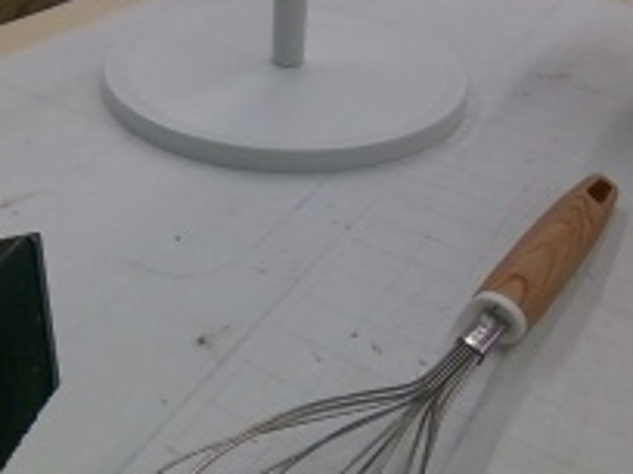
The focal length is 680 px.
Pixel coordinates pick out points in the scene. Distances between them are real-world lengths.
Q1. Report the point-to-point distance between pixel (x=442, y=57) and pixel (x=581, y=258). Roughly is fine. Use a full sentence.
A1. Going straight from pixel (x=442, y=57) to pixel (x=581, y=258) covers 0.19 m.

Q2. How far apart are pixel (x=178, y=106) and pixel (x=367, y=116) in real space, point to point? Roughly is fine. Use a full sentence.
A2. Pixel (x=178, y=106) and pixel (x=367, y=116) are 0.10 m apart.

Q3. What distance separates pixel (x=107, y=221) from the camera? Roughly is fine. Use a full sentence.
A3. The scene depth at pixel (x=107, y=221) is 0.28 m.

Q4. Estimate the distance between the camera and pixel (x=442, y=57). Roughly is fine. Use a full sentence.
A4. The distance between the lens and pixel (x=442, y=57) is 0.41 m.

